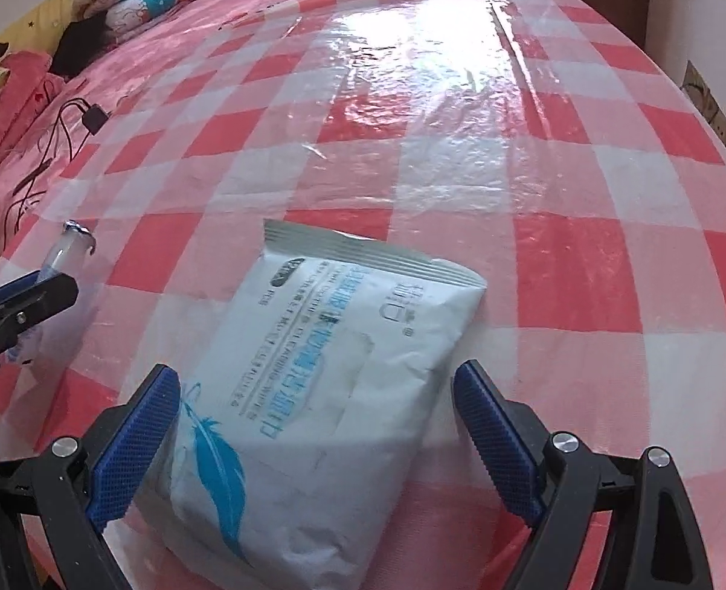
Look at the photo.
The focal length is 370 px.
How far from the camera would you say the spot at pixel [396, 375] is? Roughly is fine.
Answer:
roughly 11 centimeters
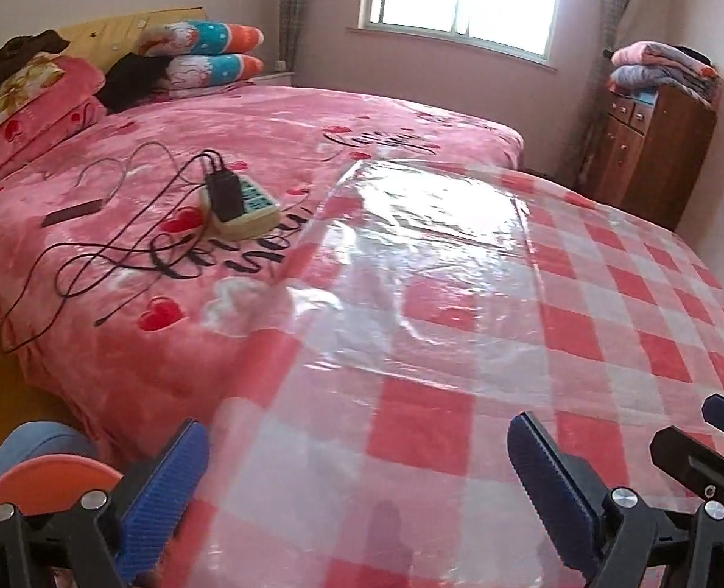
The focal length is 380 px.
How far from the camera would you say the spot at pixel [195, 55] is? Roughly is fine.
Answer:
roughly 153 centimeters
